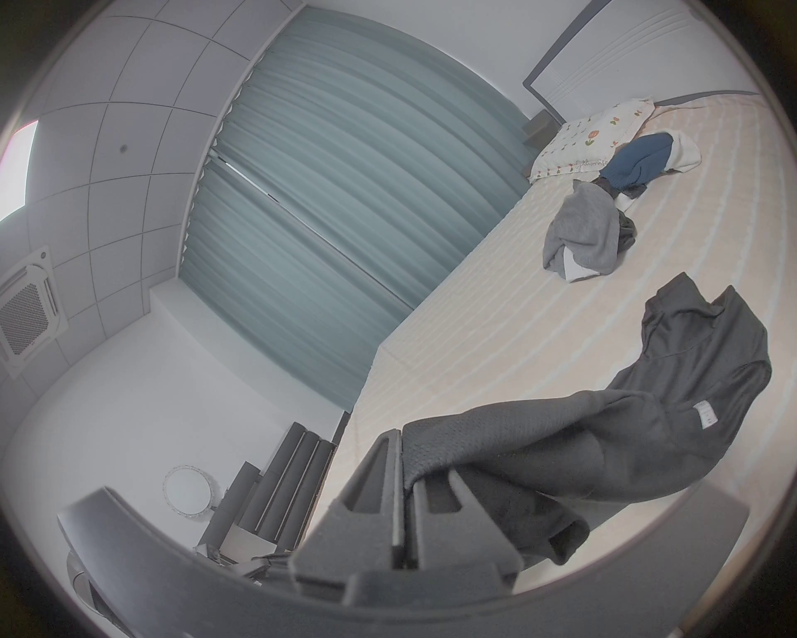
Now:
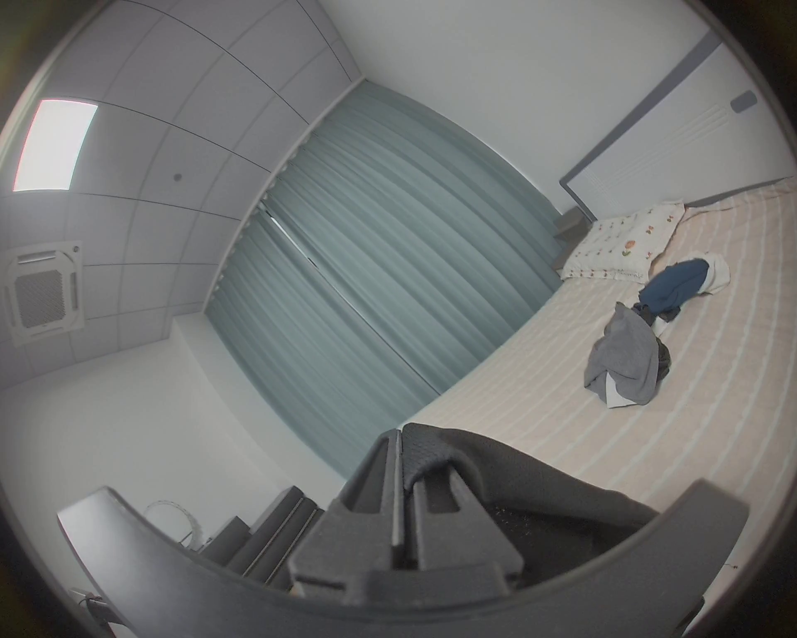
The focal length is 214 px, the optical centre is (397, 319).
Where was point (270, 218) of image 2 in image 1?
[224, 163]
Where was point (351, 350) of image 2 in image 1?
[324, 279]
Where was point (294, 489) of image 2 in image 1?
[296, 425]
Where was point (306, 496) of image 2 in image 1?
[308, 430]
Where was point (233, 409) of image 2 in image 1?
[224, 362]
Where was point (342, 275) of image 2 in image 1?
[304, 203]
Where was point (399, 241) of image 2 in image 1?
[357, 159]
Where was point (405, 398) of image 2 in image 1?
[382, 321]
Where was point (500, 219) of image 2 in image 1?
[463, 126]
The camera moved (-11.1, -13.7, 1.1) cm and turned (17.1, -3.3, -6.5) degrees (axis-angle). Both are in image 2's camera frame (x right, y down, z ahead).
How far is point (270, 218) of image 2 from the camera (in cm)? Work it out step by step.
In image 1: (224, 163)
Lens distortion: too large to triangulate
Estimated depth ~ 183.1 cm
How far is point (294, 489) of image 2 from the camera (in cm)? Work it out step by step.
In image 1: (296, 425)
Lens distortion: too large to triangulate
Estimated depth ~ 169.1 cm
